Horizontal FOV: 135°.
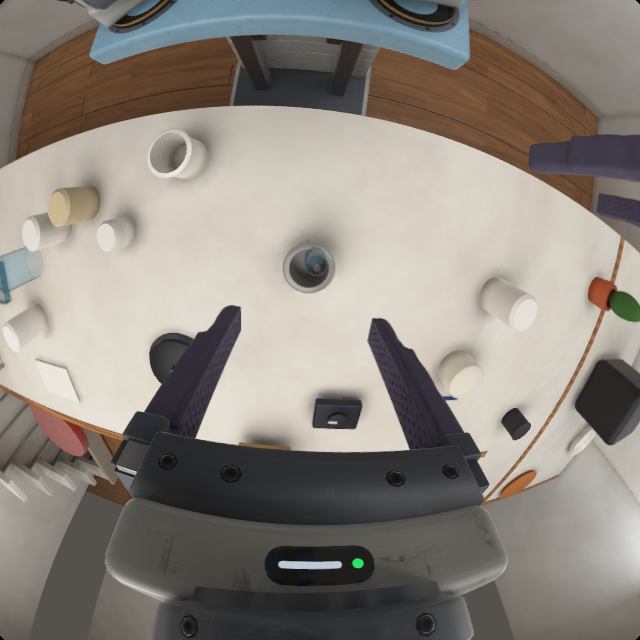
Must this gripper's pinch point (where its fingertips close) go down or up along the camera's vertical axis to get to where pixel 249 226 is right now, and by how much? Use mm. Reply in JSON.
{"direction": "up", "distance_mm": 199}

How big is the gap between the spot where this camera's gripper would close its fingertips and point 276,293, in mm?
446

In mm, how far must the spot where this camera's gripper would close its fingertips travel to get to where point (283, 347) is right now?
503

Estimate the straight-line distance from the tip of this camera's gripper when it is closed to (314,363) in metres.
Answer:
0.53

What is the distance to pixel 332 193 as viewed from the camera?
20.30 inches

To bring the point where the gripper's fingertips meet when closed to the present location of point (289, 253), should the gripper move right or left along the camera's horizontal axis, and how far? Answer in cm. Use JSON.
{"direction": "left", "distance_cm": 4.7}

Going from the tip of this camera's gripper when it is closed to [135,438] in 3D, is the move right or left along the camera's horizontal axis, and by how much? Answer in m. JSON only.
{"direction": "left", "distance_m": 0.044}

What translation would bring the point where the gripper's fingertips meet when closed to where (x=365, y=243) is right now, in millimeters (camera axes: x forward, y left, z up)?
(395, -107, 167)

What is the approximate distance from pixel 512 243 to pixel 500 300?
0.580 feet

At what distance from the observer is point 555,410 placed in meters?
0.88

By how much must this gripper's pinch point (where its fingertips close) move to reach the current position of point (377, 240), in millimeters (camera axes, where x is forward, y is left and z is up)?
(393, -133, 175)

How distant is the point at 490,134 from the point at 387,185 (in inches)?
48.19

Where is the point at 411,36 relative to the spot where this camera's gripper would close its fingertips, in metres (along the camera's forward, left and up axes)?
(0.017, -0.120, 0.348)

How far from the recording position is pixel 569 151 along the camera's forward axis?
0.249ft

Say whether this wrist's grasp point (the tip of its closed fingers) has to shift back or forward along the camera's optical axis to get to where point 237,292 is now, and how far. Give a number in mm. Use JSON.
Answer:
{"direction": "forward", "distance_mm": 427}

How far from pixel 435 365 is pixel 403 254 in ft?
1.10

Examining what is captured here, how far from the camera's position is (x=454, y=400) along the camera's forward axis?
776 millimetres

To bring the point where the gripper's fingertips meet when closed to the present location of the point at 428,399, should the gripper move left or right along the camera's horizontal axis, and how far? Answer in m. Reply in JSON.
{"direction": "right", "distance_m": 0.051}

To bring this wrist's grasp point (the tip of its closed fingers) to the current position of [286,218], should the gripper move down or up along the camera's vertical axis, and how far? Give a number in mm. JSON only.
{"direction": "up", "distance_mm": 213}

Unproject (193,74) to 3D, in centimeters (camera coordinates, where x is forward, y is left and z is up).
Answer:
(86.4, 64.2, 124.6)
